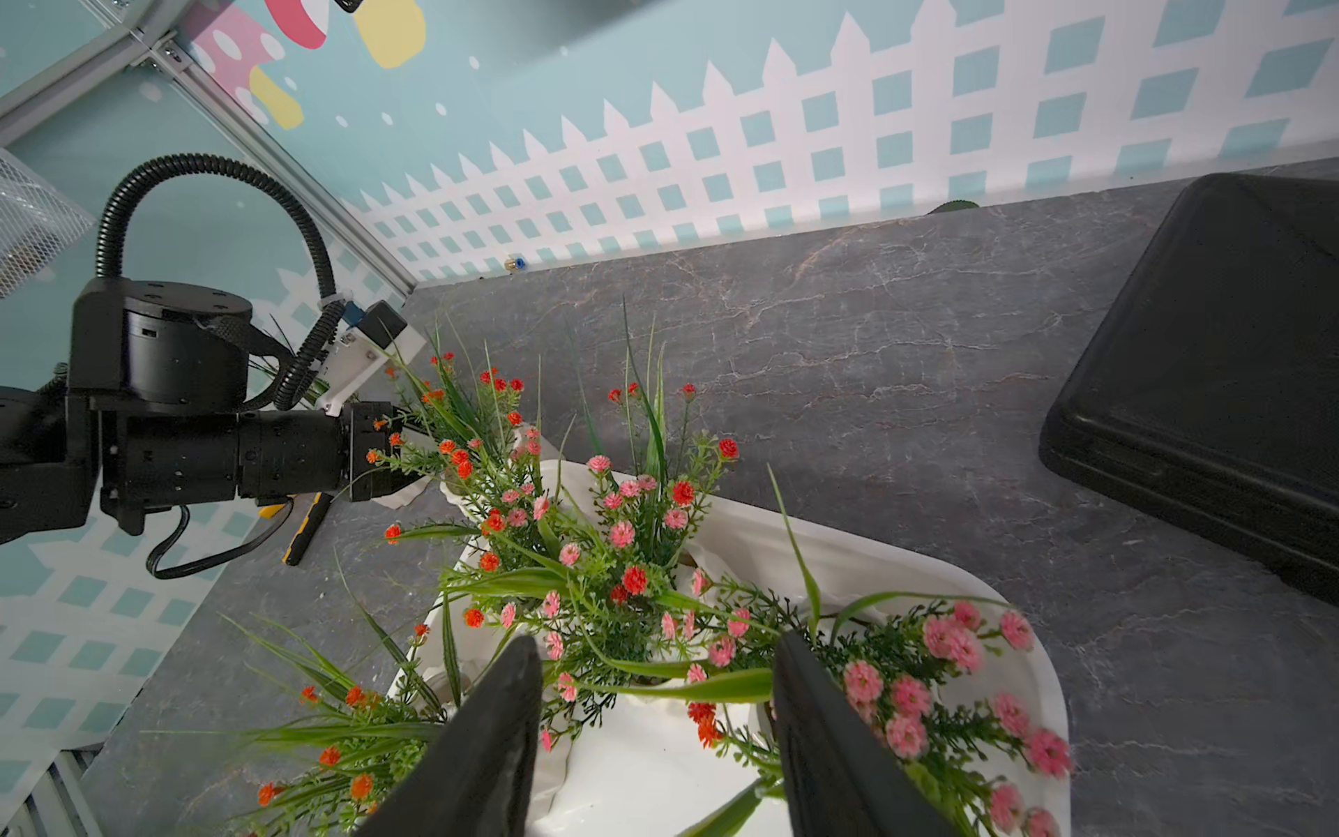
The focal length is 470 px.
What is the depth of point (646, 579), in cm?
17.9
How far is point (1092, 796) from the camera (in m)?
0.21
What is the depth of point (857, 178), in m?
0.47
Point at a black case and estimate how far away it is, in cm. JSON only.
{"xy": [1192, 423], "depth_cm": 21.6}
